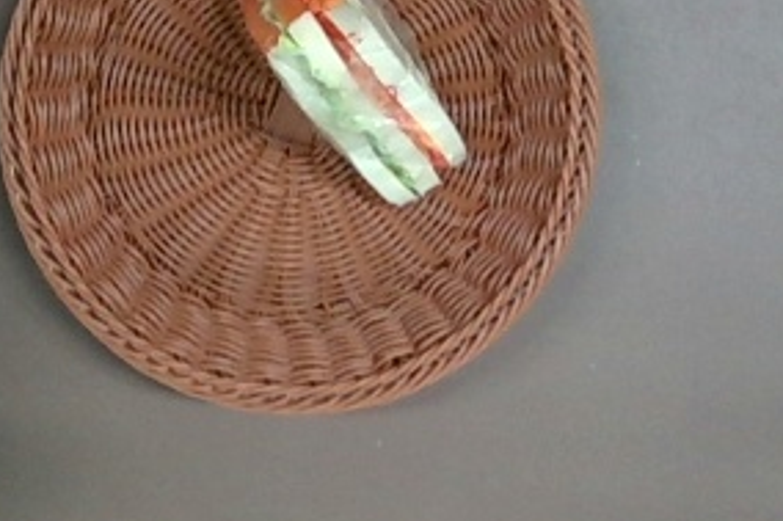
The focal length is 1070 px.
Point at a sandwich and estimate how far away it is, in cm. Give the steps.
Location: (348, 70)
Edges: (293, 96), (398, 35)
Size in pixels = √((398 - 293)² + (96 - 35)²) = 121 px
True size ≈ 5.4 cm
Distance from the camera = focal length × true size / size in pixels = 1070 × 5.4 / 121 = 47.8 cm
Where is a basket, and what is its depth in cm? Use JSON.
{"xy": [213, 243], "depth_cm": 56.1}
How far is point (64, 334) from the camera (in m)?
0.577
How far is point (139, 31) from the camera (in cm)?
54.8
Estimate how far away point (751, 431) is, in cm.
59.2
